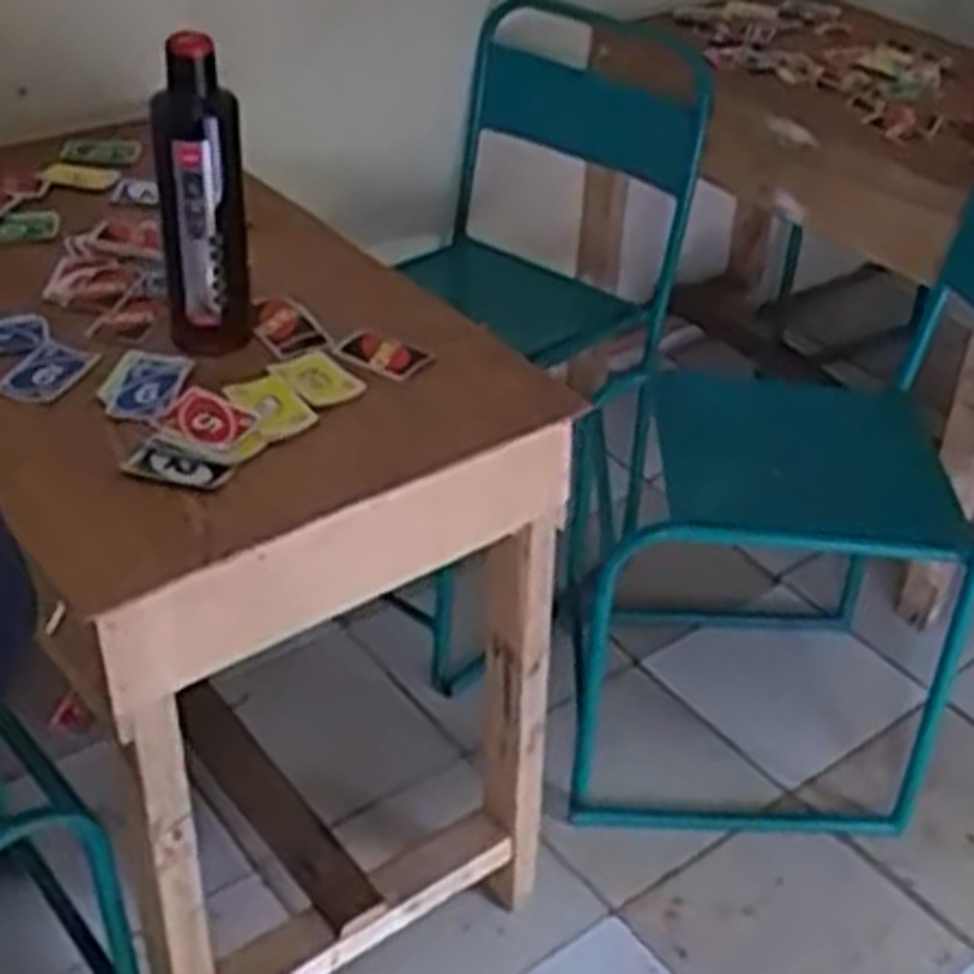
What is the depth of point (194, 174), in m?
1.162
